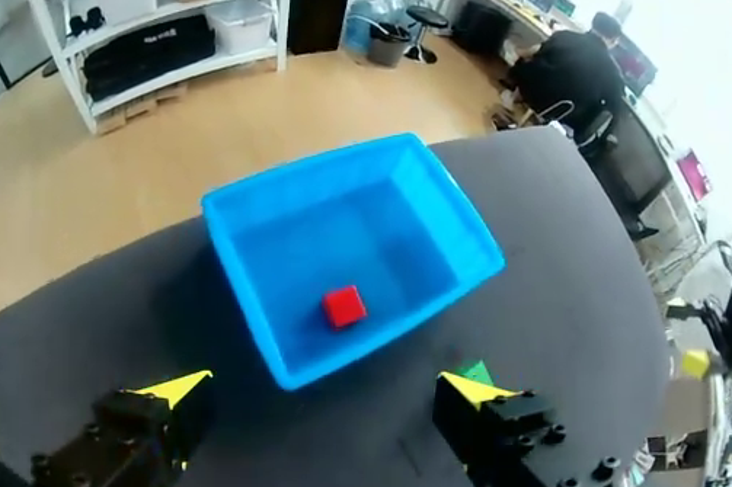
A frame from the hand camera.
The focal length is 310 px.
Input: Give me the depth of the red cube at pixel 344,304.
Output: Around 255 millimetres.
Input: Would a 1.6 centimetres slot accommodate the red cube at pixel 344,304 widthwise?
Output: No.
